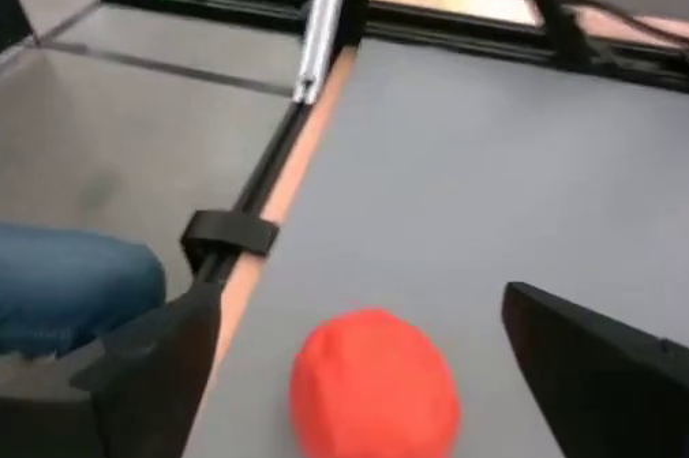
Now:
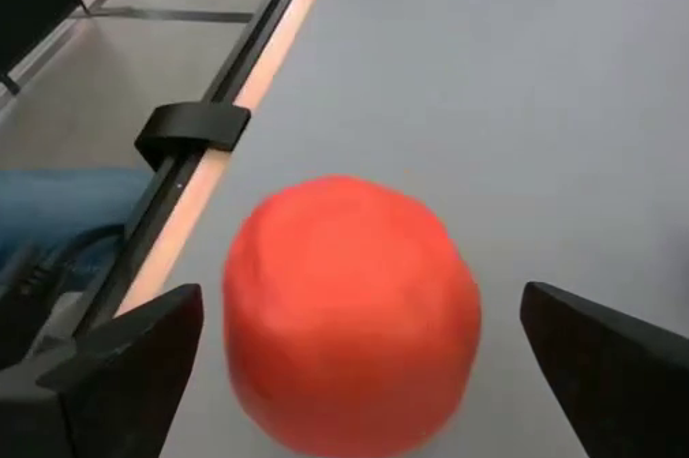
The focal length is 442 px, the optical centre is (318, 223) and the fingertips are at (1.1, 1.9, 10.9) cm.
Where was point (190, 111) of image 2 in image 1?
[224, 218]
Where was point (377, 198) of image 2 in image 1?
[409, 333]
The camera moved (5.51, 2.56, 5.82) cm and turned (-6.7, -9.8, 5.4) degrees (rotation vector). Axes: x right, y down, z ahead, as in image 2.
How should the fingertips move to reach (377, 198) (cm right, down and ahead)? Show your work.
Match in image 1: (409, 333)
Lens distortion: small
With the camera's turn undone = (409, 333) rotated by (6.7, 9.8, -5.4) degrees = (497, 271)
Parallax in x = 497 - 377 = 120 px
Pixels from centre = 497 - 318 = 179 px
Depth = (focal length * move right - pixels from centre * move ahead) / parallax = (442 * 5.51 - 179 * 5.82) / 120 = (2435.42 - 1041.78) / 120 = 1393.64 / 120 = 11.6 cm
Right of the camera = (x - centre x) * depth / focal length = (377 - 318) * 11.6 / 442 = 1.5 cm
Down from the camera = (y - centre y) * depth / focal length = (198 - 223) * 11.6 / 442 = -0.7 cm
From the fingertips = (right, down, depth) - fingertips = (1.5, -0.7, 11.6) - (1.1, 1.9, 10.9) = (0.4, -2.6, 0.7) cm
Between the fingers? no
